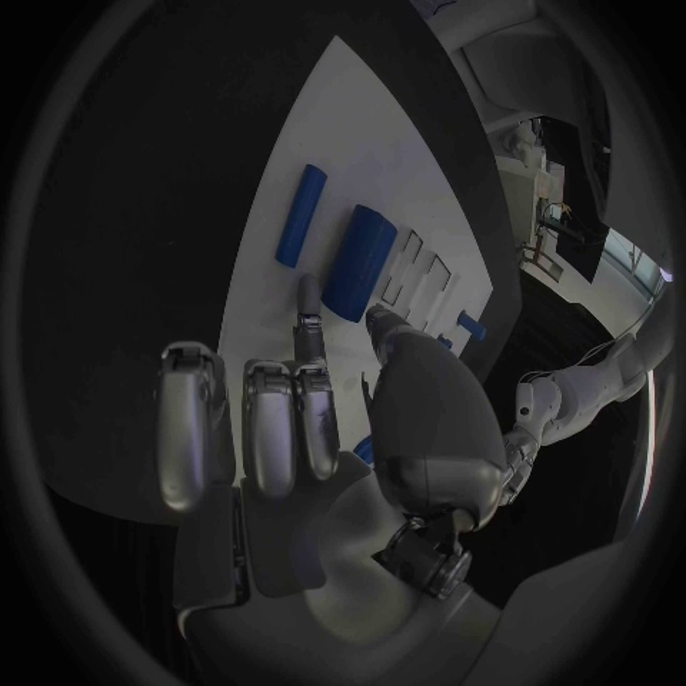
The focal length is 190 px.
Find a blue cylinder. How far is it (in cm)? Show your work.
Position in the image: (368, 242)
Opposite edges: (337, 256), (380, 272)
Size in the image = √((380 - 337)² + (272 - 256)²) = 46 px
True size ≈ 2.9 cm
Distance = focal length × true size / size in the image = 190 × 2.9 / 46 = 12.0 cm
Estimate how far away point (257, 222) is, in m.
0.102
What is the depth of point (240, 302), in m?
0.118
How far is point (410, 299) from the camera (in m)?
0.172
